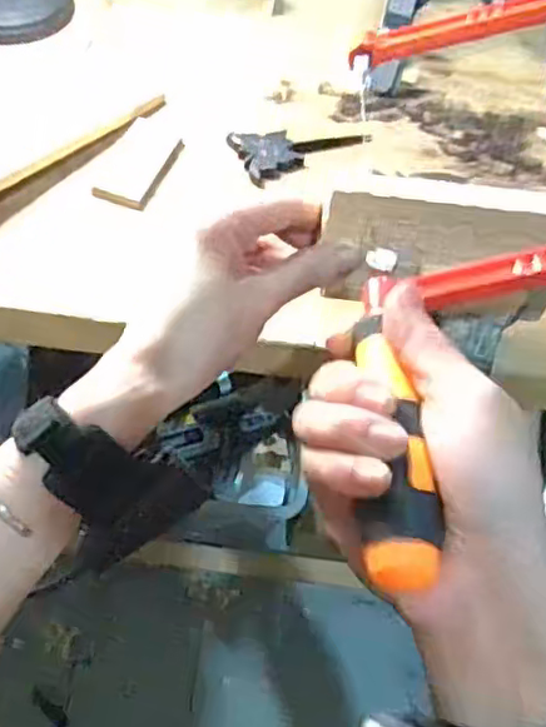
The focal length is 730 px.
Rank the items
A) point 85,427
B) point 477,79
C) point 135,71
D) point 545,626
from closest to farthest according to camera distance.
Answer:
point 545,626, point 85,427, point 135,71, point 477,79

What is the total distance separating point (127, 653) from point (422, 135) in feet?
2.254

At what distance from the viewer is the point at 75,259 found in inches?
18.92

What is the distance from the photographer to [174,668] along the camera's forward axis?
0.891m

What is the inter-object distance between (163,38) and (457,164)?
9.79 inches

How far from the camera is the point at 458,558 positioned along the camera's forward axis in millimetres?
238

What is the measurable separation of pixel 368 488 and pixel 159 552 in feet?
2.487

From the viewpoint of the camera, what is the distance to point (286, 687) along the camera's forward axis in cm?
88.7

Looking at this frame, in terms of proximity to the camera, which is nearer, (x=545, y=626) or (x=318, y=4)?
(x=545, y=626)

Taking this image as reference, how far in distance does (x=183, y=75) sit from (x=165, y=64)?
0.056 ft

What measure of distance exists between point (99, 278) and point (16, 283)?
0.177 ft

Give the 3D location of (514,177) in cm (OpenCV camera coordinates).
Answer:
(17.1, -13.1, 56.8)

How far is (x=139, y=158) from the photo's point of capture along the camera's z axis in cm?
51.6

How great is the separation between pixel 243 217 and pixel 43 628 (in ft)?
2.370

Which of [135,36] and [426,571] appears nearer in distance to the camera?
[426,571]

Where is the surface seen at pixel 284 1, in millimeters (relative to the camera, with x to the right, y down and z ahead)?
(6, -295, 647)

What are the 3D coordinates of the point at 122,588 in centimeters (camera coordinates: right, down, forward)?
(-19.9, 29.8, 91.7)

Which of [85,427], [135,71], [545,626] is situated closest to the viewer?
[545,626]

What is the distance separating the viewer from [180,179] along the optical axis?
0.516 meters

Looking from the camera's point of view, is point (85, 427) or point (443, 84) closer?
point (85, 427)

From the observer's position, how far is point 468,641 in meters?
0.241

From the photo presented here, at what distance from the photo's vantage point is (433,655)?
0.247 m

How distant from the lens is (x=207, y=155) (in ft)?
1.731
